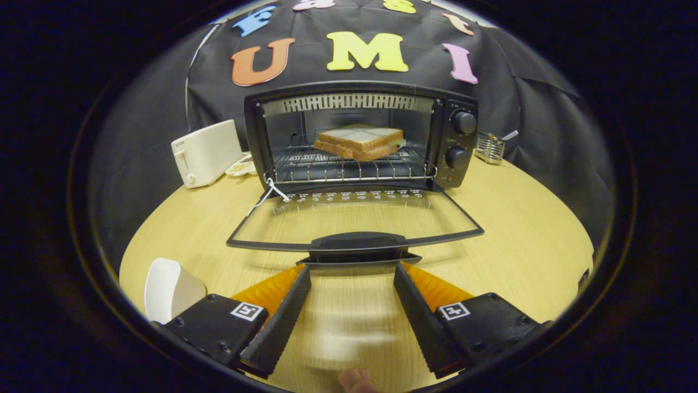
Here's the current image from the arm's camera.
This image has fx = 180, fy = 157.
What's the front-to-back distance from the point at (x=501, y=225) to the point at (x=318, y=76), relative to the camera (mm)? Just the number. -> 331
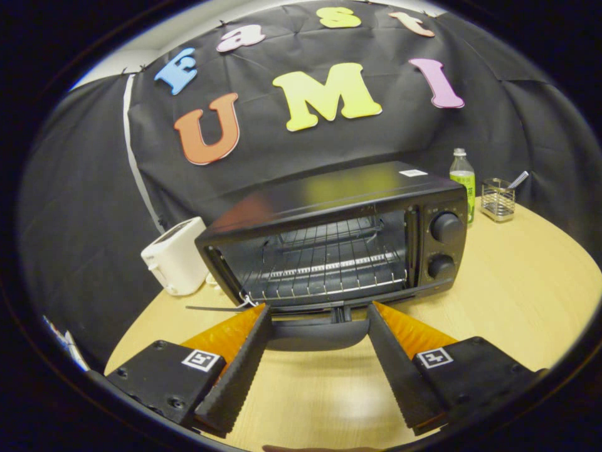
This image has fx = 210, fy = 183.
What's the front-to-back distance from the toaster oven at (x=338, y=242) to the point at (x=144, y=265), relative to the camera (mm)? Just the number. -> 200
